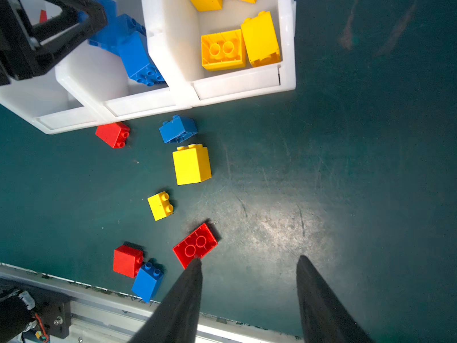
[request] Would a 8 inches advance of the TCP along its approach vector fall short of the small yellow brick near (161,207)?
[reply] No
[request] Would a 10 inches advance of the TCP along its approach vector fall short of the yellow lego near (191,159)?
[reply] No
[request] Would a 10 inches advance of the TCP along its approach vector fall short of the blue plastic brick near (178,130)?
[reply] No
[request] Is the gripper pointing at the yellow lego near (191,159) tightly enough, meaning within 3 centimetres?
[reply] No
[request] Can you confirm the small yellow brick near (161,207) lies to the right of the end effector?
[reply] No
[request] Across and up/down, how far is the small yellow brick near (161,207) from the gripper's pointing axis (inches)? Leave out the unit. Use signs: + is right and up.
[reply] (-4.4, -3.3)
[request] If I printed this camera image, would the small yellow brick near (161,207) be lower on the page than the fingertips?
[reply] No
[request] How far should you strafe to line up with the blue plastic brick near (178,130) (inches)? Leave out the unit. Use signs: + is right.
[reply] -3.0
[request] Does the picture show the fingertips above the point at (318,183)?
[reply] No
